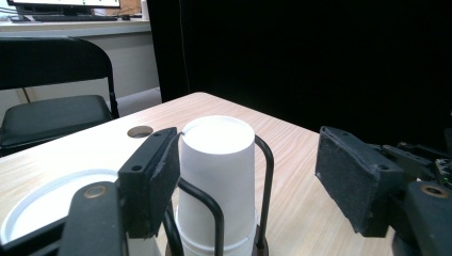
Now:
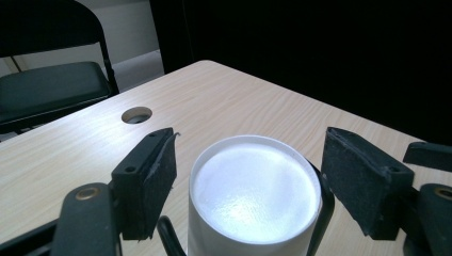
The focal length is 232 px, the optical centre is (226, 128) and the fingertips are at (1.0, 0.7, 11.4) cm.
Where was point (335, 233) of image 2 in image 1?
[296, 215]
